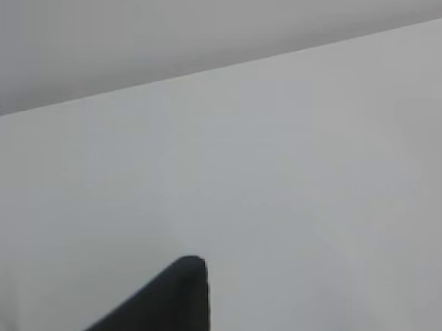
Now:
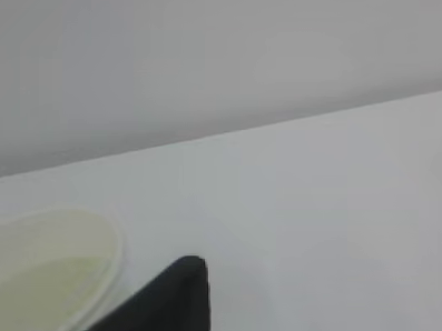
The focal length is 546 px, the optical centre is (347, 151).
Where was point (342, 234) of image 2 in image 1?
[277, 195]
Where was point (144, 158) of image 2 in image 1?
[40, 121]
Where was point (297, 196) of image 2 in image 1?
[225, 154]
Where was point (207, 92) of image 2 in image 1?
[114, 42]
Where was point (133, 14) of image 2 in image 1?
out of view
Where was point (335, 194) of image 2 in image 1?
[269, 151]
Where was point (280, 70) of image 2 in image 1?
[200, 14]
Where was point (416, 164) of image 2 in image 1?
[360, 113]
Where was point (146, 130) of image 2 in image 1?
[44, 90]
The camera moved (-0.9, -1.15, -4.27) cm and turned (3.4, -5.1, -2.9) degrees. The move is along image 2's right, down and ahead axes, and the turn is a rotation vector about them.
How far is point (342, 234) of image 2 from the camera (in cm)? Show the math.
Same point in image 1: (277, 195)
Lens distortion: small
Corrected for the turn = (277, 195) rotated by (-3.4, 5.1, 2.9) degrees = (323, 225)
Parallax in x = 323 − 342 = -19 px
Pixels from centre = 323 − 347 = -24 px
Depth = (focal length × move right − pixels from centre × move ahead) / parallax = (546 × (-0.9) − (-24) × (-4.27)) / (-19) = (-491.4 − 102.48) / (-19) = -593.88 / (-19) = 31.3 cm
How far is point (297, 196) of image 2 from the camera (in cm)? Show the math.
Same point in image 1: (225, 154)
Lens distortion: small
Corrected for the turn = (225, 154) rotated by (-3.4, 5.1, 2.9) degrees = (274, 181)
Parallax in x = 274 − 297 = -23 px
Pixels from centre = 274 − 347 = -73 px
Depth = (focal length × move right − pixels from centre × move ahead) / parallax = (546 × (-0.9) − (-73) × (-4.27)) / (-23) = (-491.4 − 311.71) / (-23) = -803.11 / (-23) = 34.9 cm
